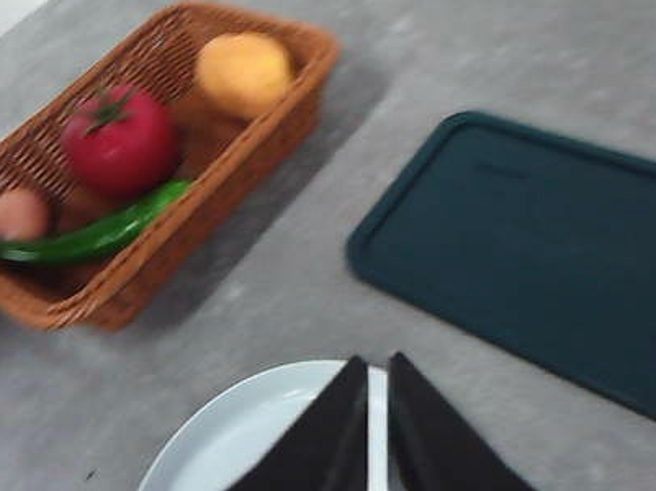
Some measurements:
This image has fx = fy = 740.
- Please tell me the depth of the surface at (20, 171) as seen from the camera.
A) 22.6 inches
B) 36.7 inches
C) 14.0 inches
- A
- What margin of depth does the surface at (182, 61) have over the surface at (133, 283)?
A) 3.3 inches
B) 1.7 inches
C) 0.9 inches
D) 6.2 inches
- D
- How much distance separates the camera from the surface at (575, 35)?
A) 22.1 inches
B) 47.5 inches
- A
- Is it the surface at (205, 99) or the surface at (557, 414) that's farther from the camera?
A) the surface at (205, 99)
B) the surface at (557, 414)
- A
